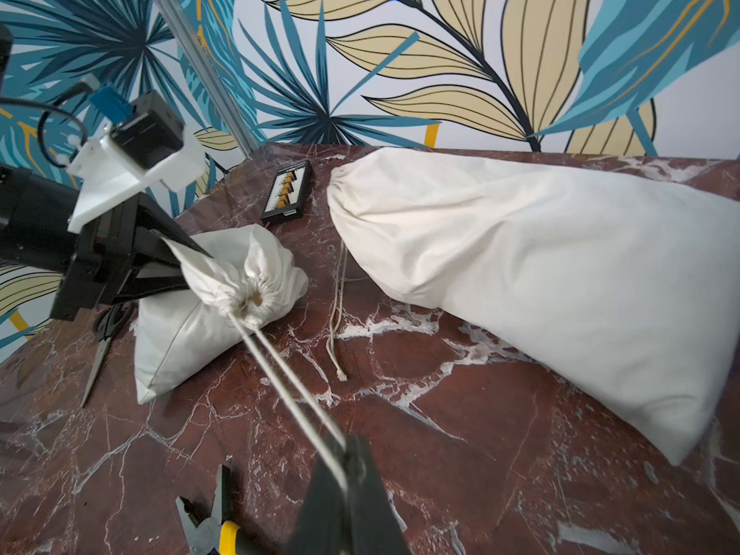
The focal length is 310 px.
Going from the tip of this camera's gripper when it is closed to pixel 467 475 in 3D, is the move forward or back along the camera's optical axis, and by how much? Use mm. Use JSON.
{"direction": "forward", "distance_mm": 120}

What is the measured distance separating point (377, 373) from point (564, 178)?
0.641 ft

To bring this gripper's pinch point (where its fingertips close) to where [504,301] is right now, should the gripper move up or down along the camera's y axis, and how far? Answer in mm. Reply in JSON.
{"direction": "up", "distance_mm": 35}

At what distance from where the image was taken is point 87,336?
0.454 meters

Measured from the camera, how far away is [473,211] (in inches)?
8.96

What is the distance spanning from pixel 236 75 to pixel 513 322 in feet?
2.363

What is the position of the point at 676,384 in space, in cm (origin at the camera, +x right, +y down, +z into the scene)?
(15.2, 5.0, 17.0)

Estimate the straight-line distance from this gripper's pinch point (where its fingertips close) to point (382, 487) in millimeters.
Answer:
26

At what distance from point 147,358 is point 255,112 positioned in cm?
60.4

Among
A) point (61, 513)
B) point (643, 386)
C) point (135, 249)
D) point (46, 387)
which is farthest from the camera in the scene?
point (46, 387)

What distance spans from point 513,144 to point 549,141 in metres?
0.042

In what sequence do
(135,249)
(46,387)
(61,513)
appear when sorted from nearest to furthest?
(135,249) → (61,513) → (46,387)

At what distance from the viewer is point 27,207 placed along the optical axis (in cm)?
17.5

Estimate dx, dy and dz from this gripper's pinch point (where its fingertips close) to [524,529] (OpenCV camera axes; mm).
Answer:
(97, 88, 97)

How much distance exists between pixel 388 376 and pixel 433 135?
36.5cm

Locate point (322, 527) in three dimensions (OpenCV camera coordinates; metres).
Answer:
(-0.010, 0.047, 0.062)

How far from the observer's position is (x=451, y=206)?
23.4cm

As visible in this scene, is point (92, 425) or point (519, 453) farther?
point (92, 425)

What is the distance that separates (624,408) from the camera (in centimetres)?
19.2

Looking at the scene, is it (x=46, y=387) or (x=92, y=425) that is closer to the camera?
(x=92, y=425)

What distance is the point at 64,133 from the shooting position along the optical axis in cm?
52.1

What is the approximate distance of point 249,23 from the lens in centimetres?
53.3

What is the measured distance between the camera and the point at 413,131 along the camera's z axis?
1.644ft

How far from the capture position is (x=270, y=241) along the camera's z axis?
29.3cm

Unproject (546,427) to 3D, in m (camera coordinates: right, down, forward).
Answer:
(0.118, 0.094, 0.222)

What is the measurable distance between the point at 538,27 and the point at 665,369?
1.088 ft
